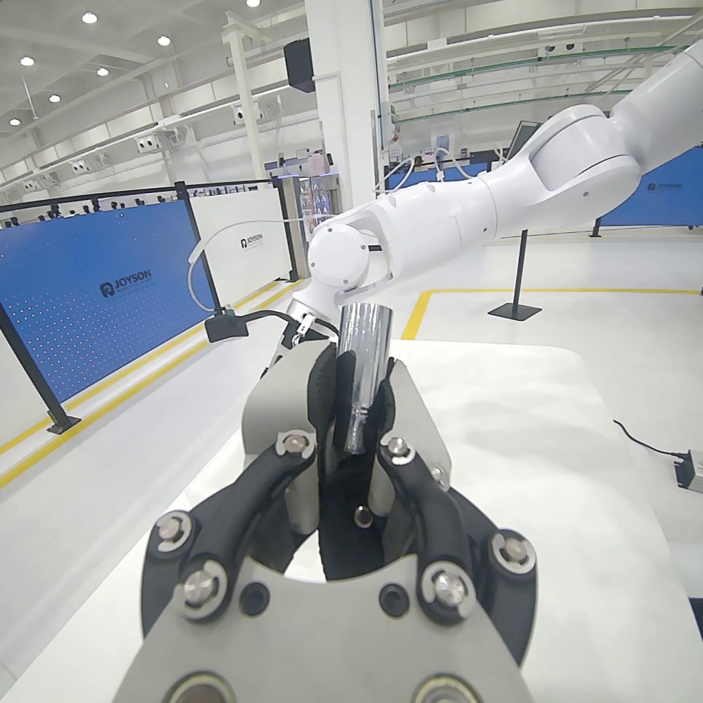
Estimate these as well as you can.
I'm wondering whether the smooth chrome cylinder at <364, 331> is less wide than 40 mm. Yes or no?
yes

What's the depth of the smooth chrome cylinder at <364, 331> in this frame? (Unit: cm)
roughly 12 cm

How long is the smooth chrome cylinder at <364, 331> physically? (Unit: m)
roughly 0.05 m

